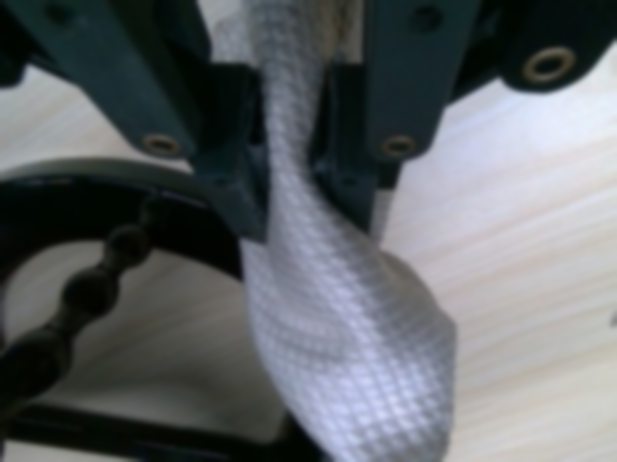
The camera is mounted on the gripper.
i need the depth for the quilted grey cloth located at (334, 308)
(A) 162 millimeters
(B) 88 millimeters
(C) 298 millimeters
B
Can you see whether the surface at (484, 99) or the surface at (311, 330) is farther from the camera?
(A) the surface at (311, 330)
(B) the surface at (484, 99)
B
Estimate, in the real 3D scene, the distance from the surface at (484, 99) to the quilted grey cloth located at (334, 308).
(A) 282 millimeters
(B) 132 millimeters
B
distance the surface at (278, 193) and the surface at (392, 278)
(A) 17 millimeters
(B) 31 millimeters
B
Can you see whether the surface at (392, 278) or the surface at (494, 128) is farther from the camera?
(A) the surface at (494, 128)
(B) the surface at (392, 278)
A
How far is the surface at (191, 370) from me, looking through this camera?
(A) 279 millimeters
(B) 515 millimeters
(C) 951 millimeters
A
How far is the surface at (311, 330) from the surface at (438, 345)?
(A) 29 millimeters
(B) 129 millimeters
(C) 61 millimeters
A
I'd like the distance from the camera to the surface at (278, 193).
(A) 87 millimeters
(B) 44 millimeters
A
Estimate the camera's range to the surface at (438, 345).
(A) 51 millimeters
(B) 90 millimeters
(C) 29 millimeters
B
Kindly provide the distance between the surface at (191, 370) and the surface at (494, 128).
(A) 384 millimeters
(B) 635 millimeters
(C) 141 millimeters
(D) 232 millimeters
D
